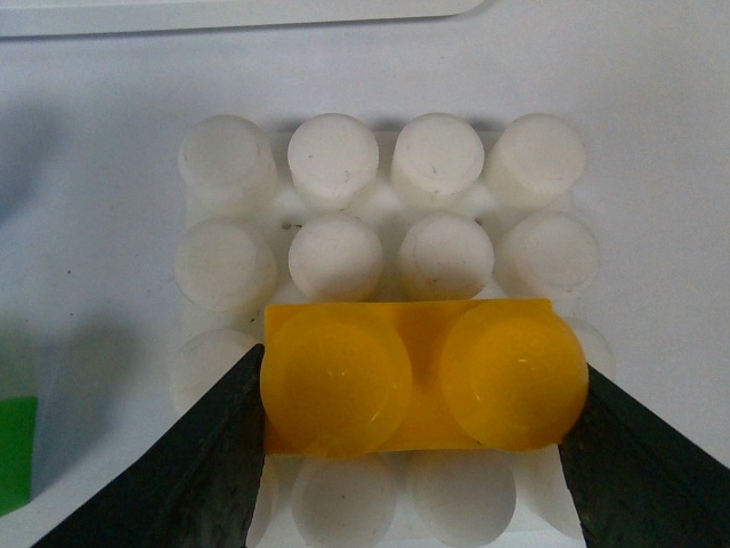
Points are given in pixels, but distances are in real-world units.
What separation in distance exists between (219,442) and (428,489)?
0.063 meters

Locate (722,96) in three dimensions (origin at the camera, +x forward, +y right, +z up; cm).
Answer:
(17.9, 14.2, 7.3)

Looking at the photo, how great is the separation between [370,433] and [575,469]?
0.147ft

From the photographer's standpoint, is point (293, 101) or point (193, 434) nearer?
point (193, 434)

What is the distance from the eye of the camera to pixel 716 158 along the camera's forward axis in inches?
6.76

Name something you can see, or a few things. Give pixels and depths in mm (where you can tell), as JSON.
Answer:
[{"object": "green brick", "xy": [15, 451]}, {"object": "yellow block", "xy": [421, 378], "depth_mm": 89}]

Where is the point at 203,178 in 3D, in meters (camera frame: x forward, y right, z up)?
(0.122, -0.043, 0.027)

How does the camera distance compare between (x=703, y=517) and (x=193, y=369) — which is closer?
(x=703, y=517)

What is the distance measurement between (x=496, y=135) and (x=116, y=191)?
0.126m

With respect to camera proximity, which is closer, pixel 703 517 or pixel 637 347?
pixel 703 517

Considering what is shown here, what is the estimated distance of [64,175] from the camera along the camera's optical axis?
0.487 ft

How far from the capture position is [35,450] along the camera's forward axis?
0.128 metres

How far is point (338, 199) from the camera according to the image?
12.9 cm

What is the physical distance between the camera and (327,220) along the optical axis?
4.95 inches

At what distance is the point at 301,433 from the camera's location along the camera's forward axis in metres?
0.074

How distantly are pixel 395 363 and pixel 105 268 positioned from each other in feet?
0.361

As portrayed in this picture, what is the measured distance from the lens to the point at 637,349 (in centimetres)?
15.2

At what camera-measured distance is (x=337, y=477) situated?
4.34 inches
